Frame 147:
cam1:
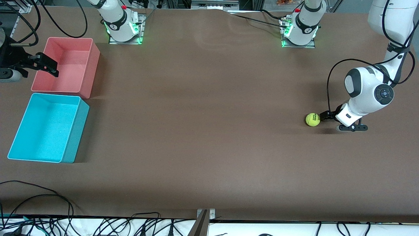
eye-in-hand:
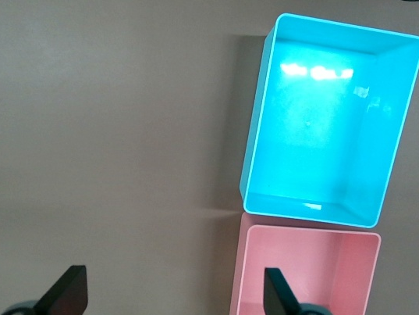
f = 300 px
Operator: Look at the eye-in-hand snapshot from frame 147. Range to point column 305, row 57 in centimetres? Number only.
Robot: 55.4
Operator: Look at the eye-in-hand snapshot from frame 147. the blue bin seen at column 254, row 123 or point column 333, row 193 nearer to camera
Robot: blue bin seen at column 254, row 123
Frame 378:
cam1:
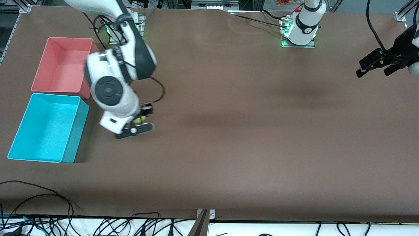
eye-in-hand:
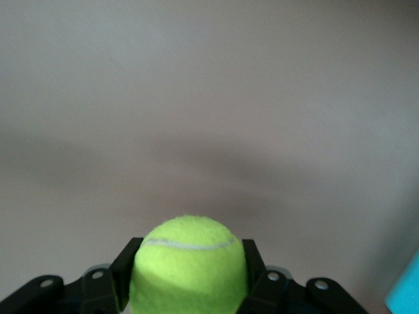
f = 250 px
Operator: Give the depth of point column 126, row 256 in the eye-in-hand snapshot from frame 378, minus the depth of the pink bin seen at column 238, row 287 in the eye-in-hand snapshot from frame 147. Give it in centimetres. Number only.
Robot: -42.5
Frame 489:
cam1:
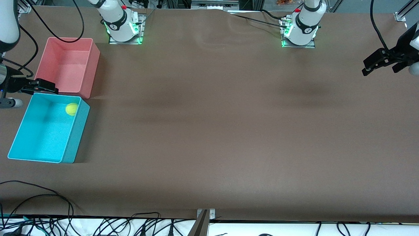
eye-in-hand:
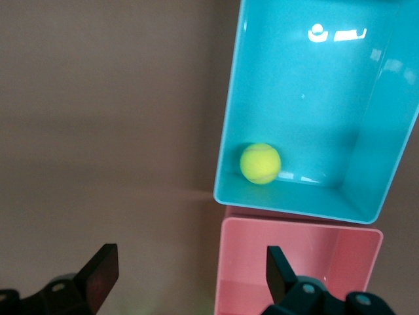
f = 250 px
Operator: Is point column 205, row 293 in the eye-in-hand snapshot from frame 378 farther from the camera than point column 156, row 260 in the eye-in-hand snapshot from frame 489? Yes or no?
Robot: no
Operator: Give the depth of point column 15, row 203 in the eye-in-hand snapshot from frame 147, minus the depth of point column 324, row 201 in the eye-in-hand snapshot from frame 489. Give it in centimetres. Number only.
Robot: 15.3
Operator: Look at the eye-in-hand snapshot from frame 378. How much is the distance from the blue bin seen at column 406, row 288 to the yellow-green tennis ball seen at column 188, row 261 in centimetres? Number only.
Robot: 44.6
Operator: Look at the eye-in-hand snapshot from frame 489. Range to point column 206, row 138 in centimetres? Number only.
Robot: 42.2
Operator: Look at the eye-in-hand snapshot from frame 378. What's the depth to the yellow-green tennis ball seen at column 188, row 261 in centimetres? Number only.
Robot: 11.6
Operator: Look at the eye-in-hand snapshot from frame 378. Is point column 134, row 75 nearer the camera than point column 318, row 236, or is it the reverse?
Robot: point column 134, row 75
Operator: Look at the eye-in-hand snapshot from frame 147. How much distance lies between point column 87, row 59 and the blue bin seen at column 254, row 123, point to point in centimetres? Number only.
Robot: 30.9
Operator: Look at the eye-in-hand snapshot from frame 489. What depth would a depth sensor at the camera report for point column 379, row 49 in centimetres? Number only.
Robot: 36.7
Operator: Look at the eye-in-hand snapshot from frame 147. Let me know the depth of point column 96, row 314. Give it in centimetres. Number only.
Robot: 60.3
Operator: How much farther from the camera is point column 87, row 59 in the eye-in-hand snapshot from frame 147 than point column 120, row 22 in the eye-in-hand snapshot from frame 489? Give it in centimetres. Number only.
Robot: 14.3
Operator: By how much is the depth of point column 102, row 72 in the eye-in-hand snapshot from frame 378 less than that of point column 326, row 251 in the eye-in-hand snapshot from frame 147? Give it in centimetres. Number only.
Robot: 33.3
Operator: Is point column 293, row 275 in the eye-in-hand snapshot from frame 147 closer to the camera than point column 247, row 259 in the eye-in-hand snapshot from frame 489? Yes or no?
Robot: no
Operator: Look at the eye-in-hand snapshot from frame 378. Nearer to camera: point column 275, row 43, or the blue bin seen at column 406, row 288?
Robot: point column 275, row 43
